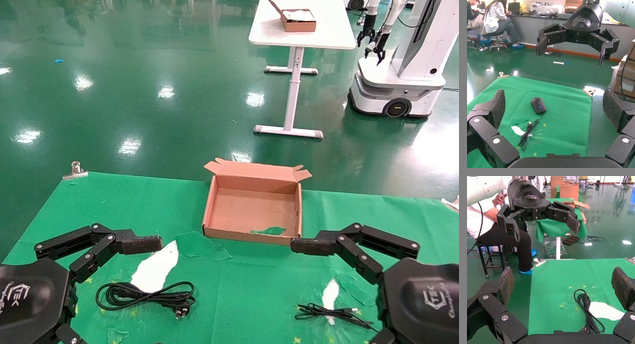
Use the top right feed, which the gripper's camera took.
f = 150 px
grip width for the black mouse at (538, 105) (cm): 5.8
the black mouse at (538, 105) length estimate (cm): 8.8
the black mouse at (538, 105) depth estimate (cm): 72.2
